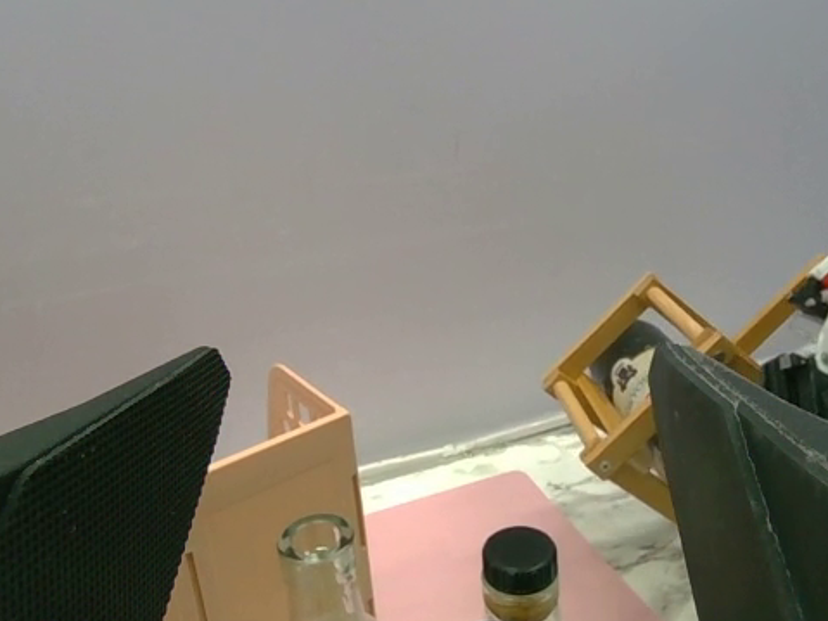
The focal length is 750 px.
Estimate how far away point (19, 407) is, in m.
0.629
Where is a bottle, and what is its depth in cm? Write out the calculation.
Position in the image: (517, 554)
Edge pixels: (485, 605), (557, 598)
Size in pixels = sqrt((557 - 485)**2 + (605 - 598)**2) = 72 px
Actual size ~ 2.7 cm
Distance = focal length * actual size / size in pixels = 750 * 2.7 / 72 = 28.1 cm
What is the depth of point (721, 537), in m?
0.113
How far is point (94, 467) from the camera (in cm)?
9.6
